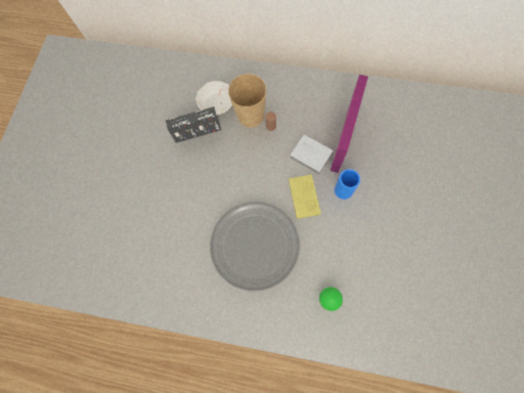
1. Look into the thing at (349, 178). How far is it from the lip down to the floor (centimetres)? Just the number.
8.2
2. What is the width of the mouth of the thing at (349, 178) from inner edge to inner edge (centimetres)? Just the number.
4.1
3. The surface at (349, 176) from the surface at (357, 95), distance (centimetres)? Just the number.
18.8
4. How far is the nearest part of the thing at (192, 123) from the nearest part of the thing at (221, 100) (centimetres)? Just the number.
0.8
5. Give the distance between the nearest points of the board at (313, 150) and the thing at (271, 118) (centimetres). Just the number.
7.6
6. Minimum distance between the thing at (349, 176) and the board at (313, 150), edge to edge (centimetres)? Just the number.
5.0
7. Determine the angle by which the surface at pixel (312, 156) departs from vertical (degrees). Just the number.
89
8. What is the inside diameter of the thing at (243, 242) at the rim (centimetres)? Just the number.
20.9
